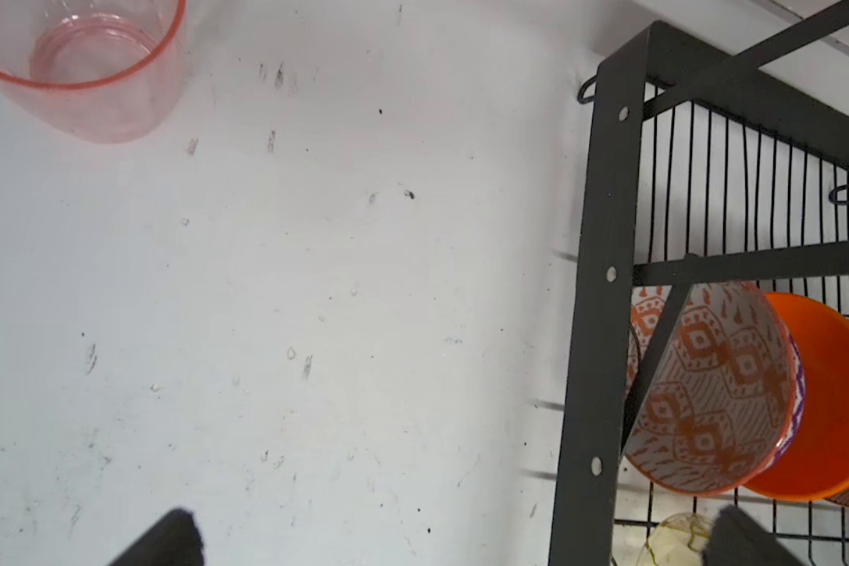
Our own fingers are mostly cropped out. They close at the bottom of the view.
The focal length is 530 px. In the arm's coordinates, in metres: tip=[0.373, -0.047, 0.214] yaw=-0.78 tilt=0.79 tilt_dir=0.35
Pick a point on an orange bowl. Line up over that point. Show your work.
Orange bowl: at (831, 454)
Where the gripper would land: (291, 426)
Gap right in the image ≈ 0.274 m
Gap up in the image ≈ -0.018 m
Image right, in the arm's axes = (cos(yaw), sin(yaw)) = (cos(-0.78), sin(-0.78)) = (0.711, -0.703)
Image up, in the arm's axes = (-sin(yaw), cos(yaw)) = (0.703, 0.711)
Move = gap right * image right + gap up * image up = 0.274 * (0.711, -0.703) + (-0.018) * (0.703, 0.711) = (0.182, -0.205) m
Goal = tip + move = (0.373, -0.047) + (0.182, -0.205) = (0.555, -0.252) m
Distance to move = sqrt(0.182^2 + (-0.205)^2) = 0.274 m
Already lined up (within 0.02 m)? 0.274 >= 0.02, so no
